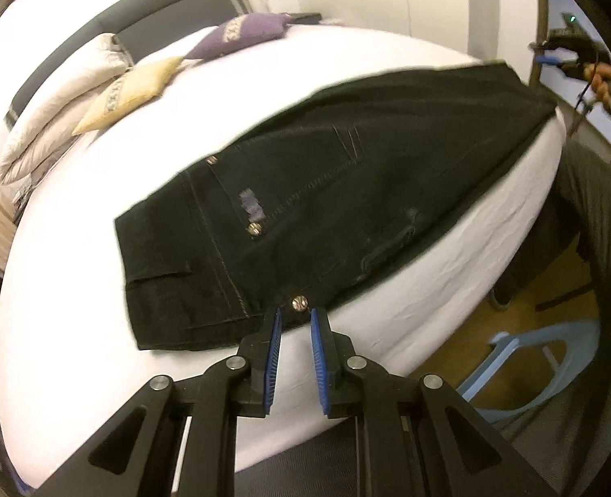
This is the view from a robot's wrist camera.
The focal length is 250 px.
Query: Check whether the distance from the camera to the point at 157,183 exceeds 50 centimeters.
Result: No.
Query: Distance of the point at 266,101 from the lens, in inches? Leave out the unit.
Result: 16.4
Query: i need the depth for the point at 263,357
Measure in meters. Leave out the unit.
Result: 0.080
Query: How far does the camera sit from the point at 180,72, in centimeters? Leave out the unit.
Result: 80.6
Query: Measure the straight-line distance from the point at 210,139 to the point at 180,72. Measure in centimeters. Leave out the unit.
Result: 83.6
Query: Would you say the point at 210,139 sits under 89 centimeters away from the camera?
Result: Yes.
